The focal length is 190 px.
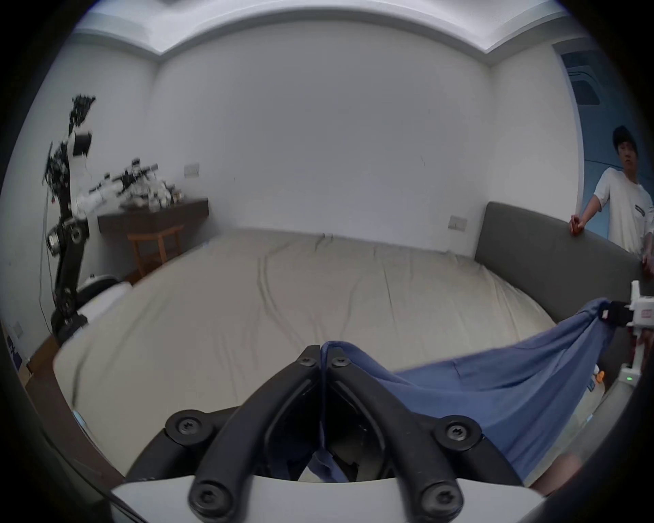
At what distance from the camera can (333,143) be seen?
3.780ft

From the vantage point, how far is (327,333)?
1.667 ft

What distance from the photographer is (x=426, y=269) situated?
1004 mm

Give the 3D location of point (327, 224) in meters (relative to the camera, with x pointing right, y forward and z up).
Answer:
(0.001, 1.372, 0.272)

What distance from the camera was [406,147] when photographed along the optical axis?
3.684 ft

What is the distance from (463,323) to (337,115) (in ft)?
4.527

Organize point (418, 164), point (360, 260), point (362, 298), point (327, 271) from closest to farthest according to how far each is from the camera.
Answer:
1. point (362, 298)
2. point (327, 271)
3. point (360, 260)
4. point (418, 164)

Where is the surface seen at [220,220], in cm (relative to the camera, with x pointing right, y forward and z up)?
(-85.9, 139.5, 34.2)

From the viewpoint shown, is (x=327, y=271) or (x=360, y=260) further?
(x=360, y=260)

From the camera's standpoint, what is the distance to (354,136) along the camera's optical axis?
1124 mm

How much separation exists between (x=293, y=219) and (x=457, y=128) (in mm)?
1456

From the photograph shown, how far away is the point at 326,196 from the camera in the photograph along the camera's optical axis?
4.248ft

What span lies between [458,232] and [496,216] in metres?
0.351

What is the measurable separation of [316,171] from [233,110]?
0.835m

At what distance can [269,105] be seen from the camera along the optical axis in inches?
41.13

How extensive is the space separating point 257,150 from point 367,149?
30.52 inches

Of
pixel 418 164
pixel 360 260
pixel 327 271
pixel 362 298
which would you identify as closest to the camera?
pixel 362 298

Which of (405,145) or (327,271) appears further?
(405,145)

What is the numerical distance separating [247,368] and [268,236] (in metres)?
0.996

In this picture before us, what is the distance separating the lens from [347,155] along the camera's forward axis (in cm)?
117.8

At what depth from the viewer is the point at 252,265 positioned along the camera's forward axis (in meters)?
0.843

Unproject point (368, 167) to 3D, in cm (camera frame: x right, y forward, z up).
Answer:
(27.7, 120.0, 65.0)

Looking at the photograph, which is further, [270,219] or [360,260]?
[270,219]
